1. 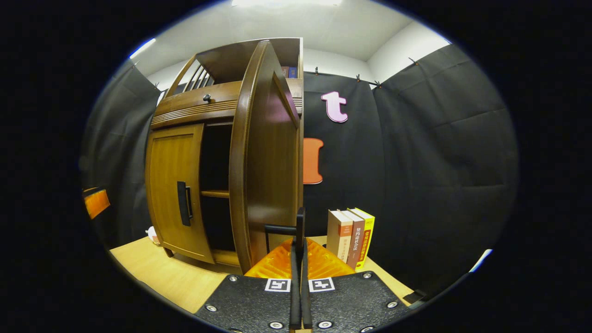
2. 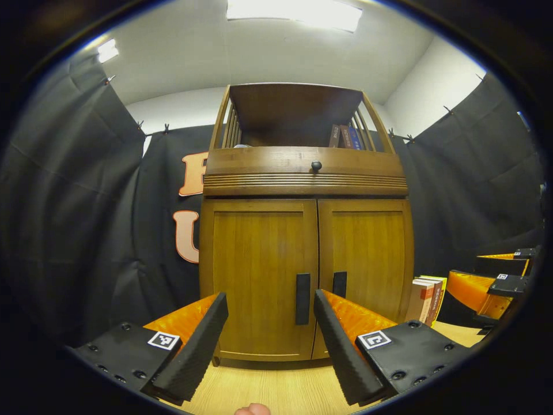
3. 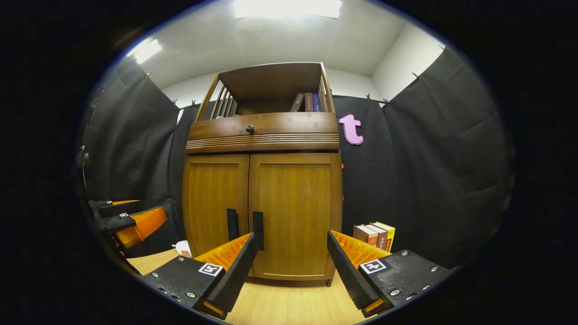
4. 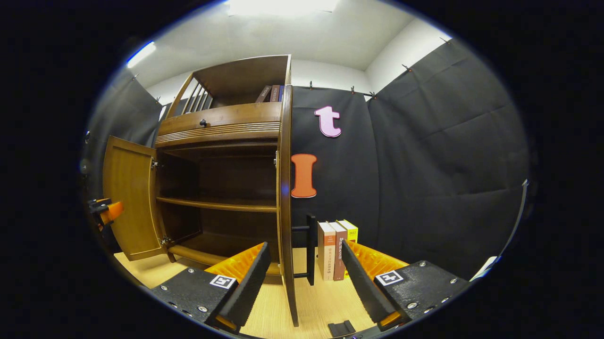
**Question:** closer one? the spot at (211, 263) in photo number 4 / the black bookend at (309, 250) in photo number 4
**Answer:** black bookend at (309, 250) in photo number 4

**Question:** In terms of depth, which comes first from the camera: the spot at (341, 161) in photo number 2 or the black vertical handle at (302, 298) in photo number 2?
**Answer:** black vertical handle at (302, 298) in photo number 2

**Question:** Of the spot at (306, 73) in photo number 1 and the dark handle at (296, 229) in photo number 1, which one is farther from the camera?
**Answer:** spot at (306, 73) in photo number 1

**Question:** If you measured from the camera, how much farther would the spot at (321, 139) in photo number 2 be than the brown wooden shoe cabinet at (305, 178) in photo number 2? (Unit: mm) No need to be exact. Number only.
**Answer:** 493

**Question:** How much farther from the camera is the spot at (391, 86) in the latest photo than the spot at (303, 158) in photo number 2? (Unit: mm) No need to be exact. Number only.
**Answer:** 387

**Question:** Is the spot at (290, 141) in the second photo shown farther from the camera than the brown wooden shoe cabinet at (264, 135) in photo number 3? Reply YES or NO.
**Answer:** YES.

